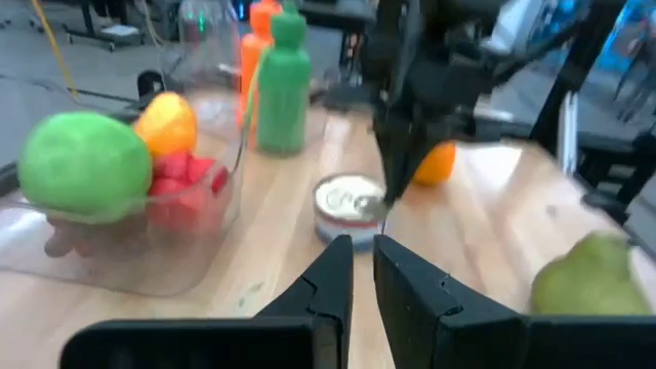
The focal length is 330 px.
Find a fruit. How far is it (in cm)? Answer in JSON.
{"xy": [85, 162], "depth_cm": 21.4}
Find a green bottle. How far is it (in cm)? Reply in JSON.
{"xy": [285, 68], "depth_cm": 42.6}
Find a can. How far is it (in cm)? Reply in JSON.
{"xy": [350, 209], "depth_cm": 33.1}
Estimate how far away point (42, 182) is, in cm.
20.9
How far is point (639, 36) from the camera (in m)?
4.149
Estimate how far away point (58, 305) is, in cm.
25.3
